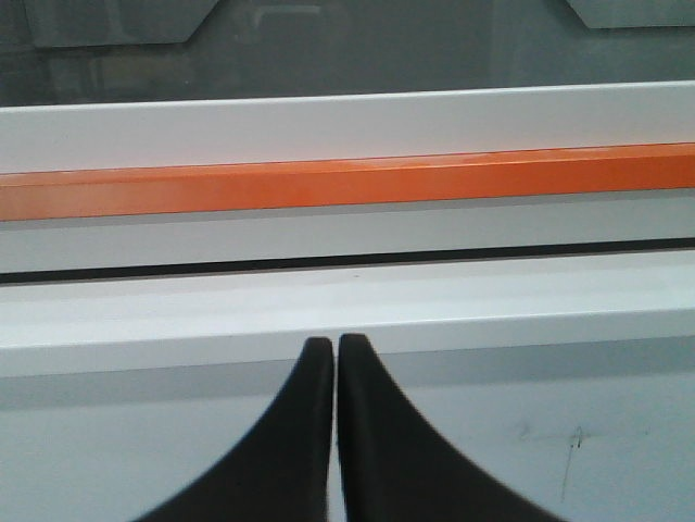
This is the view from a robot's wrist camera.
Query: Is the robot's tool lined up with the orange handle bar, allowing 3 cm of error?
Result: Yes
